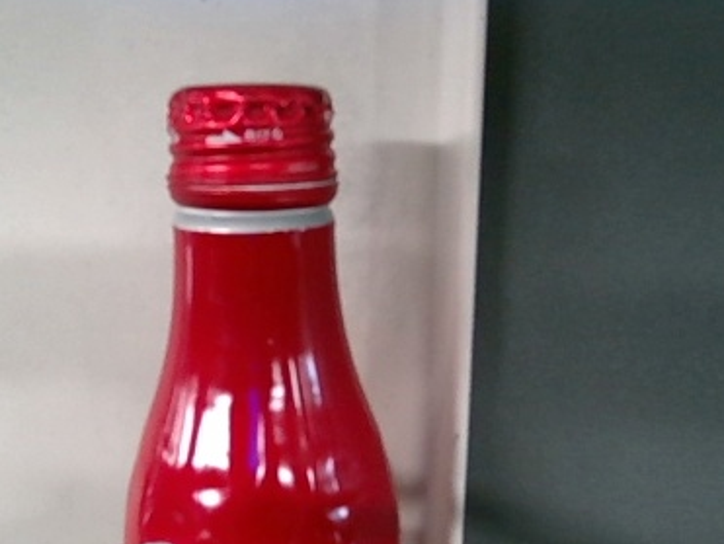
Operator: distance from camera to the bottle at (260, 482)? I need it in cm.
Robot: 10.9cm.
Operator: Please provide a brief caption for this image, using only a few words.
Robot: Glossy red bottle with screw cap
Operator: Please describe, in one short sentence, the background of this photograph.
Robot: The background consists of a pale, off-white surface on the left and a dark grey-green area on the right.
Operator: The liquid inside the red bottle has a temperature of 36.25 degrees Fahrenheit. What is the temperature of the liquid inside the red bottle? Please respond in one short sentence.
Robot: The temperature of the liquid inside the red bottle is 36.25 degrees Fahrenheit.
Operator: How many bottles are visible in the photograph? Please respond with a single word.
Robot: One
